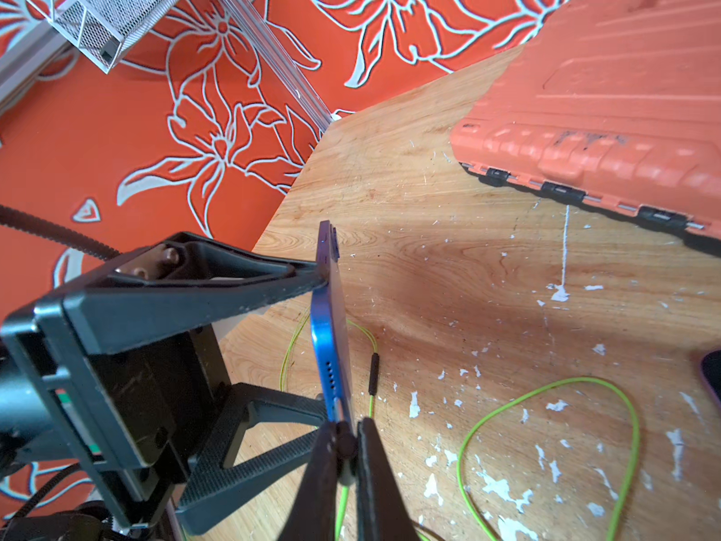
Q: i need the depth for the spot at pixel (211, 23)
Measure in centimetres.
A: Depth: 58.2 cm.
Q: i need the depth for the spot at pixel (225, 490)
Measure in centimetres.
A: About 12.9 cm from the camera.
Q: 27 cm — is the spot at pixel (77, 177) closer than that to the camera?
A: Nope
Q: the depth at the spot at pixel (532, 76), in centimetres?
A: 29.0 cm.
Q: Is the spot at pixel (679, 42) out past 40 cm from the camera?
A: Nope
